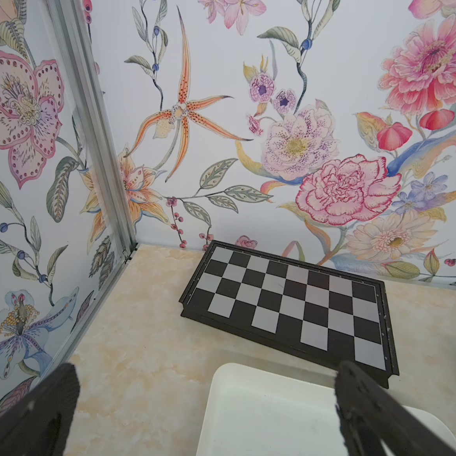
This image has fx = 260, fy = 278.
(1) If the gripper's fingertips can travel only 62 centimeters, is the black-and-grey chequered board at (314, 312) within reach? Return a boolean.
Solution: true
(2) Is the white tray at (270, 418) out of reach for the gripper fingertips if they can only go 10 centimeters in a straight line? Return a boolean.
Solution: true
